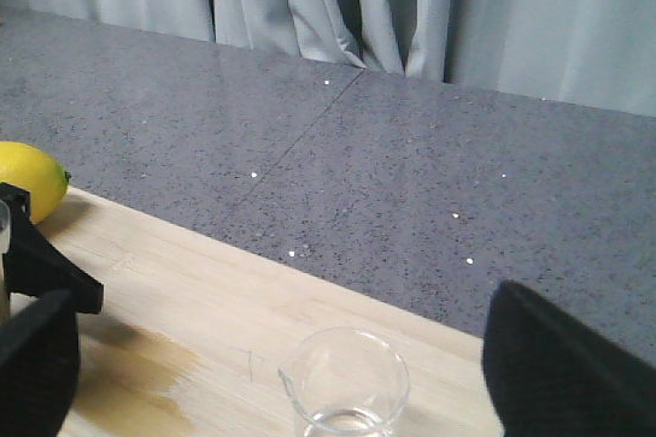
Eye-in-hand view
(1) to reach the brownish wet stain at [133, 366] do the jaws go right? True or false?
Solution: False
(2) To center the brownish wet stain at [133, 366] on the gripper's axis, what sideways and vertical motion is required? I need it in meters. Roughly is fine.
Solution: Aligning the claw with the brownish wet stain at [133, 366] in the gripper frame takes 0.08 m to the left and 0.14 m down.
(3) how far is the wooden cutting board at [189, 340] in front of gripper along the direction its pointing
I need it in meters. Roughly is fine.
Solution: Approximately 0.18 m.
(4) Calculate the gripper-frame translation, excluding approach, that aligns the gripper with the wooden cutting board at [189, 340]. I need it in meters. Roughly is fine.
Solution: The offset is 0.05 m to the left and 0.14 m down.
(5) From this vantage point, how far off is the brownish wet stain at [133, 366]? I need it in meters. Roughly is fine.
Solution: Approximately 0.32 m.
